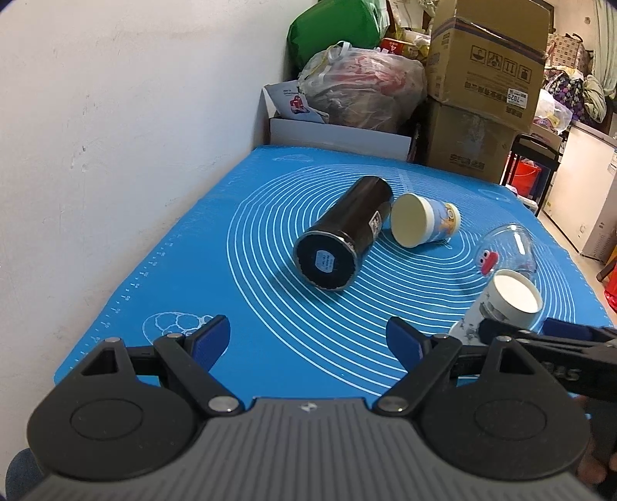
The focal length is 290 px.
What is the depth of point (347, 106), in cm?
66.4
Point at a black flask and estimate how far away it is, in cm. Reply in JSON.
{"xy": [331, 251], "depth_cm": 25.9}
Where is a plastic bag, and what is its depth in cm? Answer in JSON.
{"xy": [365, 89], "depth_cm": 64.8}
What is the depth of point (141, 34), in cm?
21.0
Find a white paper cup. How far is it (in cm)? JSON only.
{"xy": [418, 220], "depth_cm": 33.0}
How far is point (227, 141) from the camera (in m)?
0.52
